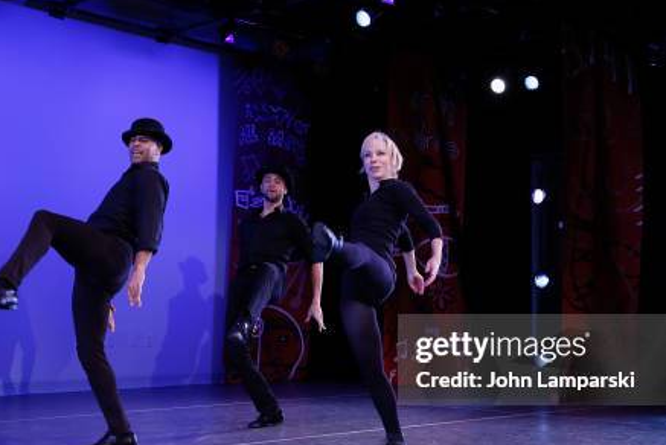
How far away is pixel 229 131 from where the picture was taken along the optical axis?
34.5 ft

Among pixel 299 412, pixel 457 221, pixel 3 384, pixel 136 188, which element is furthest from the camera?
pixel 457 221

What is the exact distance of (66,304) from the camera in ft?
29.3

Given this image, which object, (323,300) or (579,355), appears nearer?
(579,355)

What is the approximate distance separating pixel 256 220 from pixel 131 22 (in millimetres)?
3899

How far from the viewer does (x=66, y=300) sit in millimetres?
8943

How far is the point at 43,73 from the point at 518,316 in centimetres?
558

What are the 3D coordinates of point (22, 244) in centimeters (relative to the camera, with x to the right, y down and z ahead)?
(-130, 9, 407)

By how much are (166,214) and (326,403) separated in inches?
114

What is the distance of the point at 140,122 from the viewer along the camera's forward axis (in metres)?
5.03

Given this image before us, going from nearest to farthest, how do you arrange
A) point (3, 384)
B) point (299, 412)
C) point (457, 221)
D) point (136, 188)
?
1. point (136, 188)
2. point (299, 412)
3. point (3, 384)
4. point (457, 221)

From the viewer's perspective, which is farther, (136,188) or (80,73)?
(80,73)

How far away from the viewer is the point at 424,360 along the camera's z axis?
9978mm

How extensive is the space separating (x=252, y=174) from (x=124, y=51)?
1.87 m

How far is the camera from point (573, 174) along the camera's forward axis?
9.24 metres

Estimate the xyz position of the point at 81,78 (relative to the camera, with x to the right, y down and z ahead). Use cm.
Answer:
(-236, -135, 922)

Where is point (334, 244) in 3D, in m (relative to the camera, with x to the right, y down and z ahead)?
(0.01, 0.09, 4.09)

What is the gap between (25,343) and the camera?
8612 mm

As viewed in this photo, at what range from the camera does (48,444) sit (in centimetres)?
522

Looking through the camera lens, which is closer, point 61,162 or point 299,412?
point 299,412

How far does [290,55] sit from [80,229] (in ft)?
21.2

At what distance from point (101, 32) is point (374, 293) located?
5897mm

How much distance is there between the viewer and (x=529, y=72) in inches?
392
